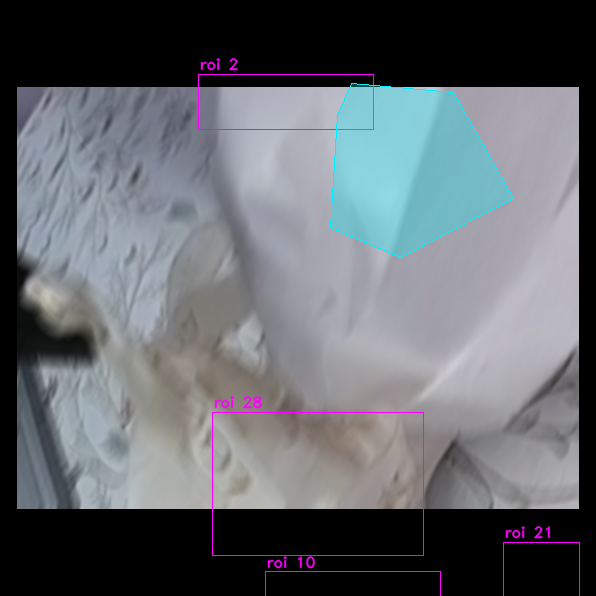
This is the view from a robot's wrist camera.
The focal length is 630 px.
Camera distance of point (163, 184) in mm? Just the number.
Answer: 370
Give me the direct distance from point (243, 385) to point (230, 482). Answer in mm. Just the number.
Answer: 25
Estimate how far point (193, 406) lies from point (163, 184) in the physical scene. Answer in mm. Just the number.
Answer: 246
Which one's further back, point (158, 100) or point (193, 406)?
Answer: point (158, 100)
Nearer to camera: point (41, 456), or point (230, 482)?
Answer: point (230, 482)
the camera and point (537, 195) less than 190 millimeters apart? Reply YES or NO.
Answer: YES
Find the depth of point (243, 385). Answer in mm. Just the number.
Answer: 160
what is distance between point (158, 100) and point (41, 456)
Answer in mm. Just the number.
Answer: 247
